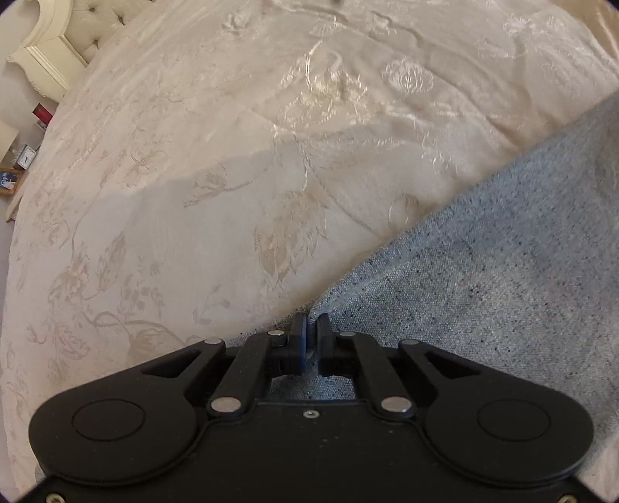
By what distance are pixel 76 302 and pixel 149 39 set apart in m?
0.858

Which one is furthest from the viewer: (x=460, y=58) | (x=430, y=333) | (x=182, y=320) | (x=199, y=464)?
(x=460, y=58)

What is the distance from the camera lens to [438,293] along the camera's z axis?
13.4 centimetres

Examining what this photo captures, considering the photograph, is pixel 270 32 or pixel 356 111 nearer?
pixel 356 111

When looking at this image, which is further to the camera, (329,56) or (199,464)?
(329,56)

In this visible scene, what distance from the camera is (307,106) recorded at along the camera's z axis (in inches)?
8.79

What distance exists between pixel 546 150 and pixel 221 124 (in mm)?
278

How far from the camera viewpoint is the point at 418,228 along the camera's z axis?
0.141 metres

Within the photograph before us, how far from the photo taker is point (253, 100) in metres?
0.250

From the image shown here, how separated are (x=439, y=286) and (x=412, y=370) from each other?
0.069m

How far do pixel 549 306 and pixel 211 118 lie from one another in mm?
321

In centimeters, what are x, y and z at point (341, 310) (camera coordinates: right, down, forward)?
(1.4, 2.8, 13.7)

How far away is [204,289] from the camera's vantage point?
7.10 inches

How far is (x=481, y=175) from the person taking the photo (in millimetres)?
159

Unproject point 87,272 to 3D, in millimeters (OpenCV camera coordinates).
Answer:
(-235, 21, 231)

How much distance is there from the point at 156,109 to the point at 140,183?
0.497 feet

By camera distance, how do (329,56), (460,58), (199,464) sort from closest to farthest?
(199,464)
(460,58)
(329,56)

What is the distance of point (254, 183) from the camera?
204mm

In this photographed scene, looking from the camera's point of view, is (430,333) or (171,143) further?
(171,143)

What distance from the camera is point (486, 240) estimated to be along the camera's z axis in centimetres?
13.6

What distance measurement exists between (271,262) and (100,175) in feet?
1.033

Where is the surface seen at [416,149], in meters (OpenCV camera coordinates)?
(0.070, -0.071, 0.179)

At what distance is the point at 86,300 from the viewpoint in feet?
0.709
